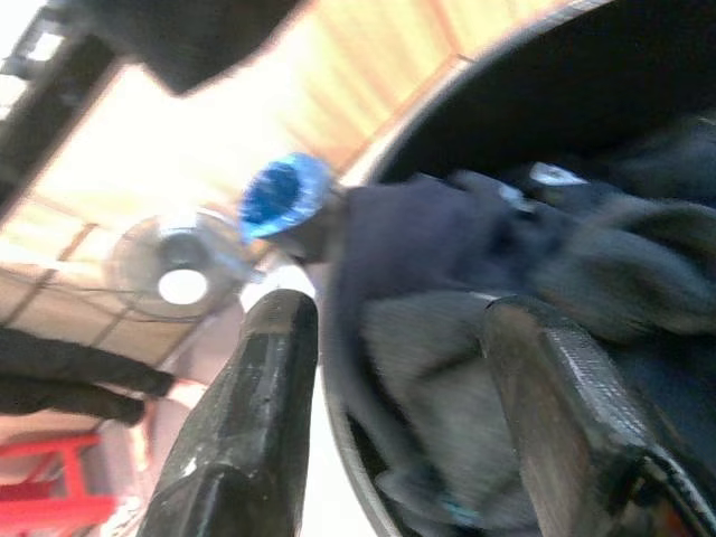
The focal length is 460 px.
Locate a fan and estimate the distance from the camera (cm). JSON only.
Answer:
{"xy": [180, 270], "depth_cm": 101.8}

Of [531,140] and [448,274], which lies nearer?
[448,274]

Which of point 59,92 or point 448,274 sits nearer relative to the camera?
point 448,274

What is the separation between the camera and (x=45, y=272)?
1033 mm

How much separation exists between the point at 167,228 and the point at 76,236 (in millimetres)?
195

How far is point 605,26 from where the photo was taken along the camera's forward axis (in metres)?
0.243

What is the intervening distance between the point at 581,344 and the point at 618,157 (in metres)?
0.258

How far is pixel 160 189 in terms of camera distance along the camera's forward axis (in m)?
1.064

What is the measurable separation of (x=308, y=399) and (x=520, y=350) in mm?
38

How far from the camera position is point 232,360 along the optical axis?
7.2 centimetres

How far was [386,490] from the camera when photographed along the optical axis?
0.170 m

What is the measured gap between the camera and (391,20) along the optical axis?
1.061 metres

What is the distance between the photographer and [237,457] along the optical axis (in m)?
0.057

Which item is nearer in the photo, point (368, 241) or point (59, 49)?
point (368, 241)

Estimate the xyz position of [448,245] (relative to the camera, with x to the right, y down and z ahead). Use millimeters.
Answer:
(38, -9, 203)

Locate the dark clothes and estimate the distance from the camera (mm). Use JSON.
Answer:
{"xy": [449, 257], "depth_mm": 199}

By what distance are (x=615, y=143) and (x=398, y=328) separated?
8.92 inches

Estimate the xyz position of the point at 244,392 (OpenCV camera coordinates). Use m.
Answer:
(-0.016, 0.017, 0.064)

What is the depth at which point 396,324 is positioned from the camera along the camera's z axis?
0.164 metres
